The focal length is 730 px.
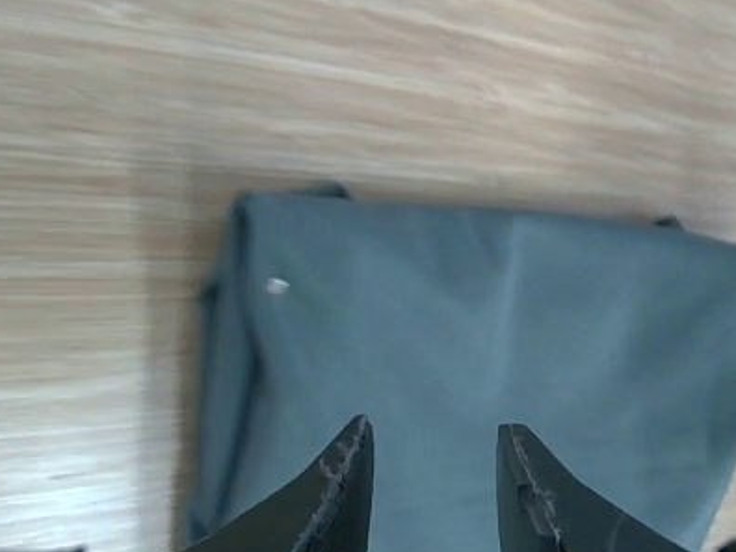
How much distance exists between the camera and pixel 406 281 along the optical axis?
0.827 ft

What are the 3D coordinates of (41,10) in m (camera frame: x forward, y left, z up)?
(0.201, 0.082, 0.067)

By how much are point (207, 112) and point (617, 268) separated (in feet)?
0.555

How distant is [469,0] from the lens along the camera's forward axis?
10.17 inches

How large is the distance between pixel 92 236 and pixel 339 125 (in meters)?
0.082

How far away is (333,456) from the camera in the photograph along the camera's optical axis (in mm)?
122

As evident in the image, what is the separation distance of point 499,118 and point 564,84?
0.034 meters

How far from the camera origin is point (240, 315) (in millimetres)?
230

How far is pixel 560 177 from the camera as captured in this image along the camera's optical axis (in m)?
0.285

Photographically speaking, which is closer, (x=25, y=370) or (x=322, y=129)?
(x=25, y=370)

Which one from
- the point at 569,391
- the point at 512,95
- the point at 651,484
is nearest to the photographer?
the point at 512,95

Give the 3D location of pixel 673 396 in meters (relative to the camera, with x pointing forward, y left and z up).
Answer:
(0.319, -0.140, -0.055)

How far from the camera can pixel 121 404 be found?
0.718 feet

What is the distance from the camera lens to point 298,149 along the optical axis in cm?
23.6

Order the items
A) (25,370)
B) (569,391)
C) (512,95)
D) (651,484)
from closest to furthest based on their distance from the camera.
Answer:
(25,370)
(512,95)
(569,391)
(651,484)

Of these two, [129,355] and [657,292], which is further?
[657,292]

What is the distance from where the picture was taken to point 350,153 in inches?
9.61

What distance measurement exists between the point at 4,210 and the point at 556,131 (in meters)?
0.189

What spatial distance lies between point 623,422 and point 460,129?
14.8cm

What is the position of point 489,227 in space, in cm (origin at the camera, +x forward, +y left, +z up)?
(26.2, -4.4, 1.7)

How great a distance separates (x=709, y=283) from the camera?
315 millimetres

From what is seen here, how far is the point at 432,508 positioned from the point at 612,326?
106 mm

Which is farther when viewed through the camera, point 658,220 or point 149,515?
point 658,220
